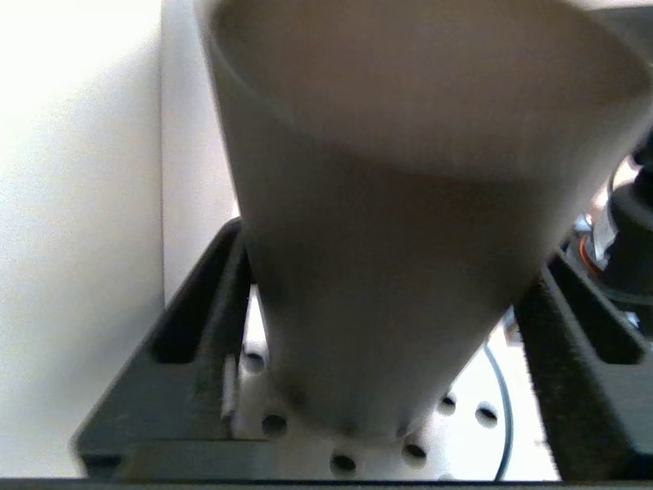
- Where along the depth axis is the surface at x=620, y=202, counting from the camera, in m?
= 0.344
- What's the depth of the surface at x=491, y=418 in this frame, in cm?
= 15.4
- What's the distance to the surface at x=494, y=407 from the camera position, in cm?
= 15.3
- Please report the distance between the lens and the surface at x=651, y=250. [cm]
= 33.1
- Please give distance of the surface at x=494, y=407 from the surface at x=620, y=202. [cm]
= 27.4
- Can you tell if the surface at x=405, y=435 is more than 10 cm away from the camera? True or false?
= True.
